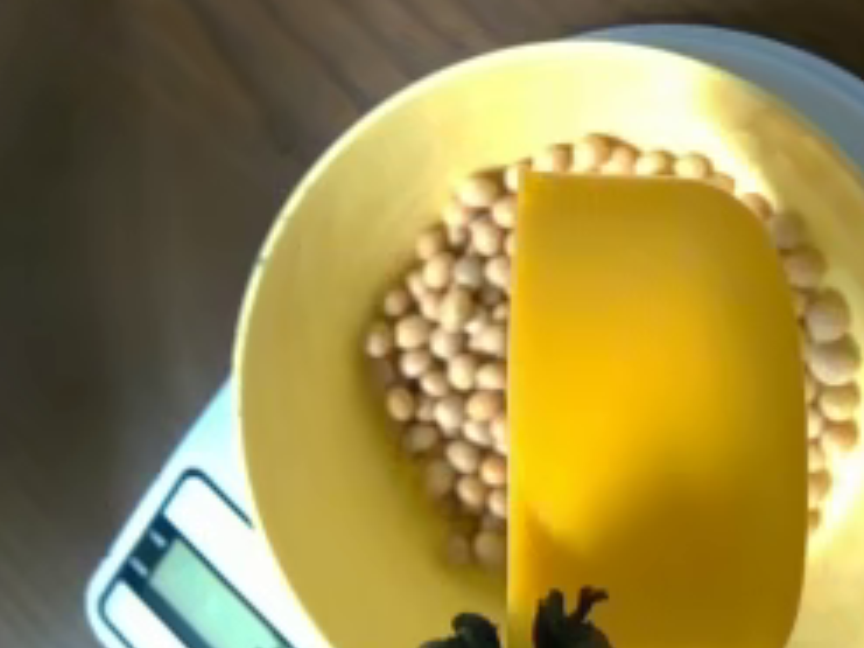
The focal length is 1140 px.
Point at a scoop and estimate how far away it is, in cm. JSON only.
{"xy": [655, 338], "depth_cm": 11.6}
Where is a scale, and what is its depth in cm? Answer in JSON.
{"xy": [197, 618], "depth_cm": 28.0}
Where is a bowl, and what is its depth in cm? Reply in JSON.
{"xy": [522, 96], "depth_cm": 19.2}
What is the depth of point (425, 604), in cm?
21.2
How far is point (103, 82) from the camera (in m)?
0.30
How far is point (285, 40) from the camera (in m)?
0.28
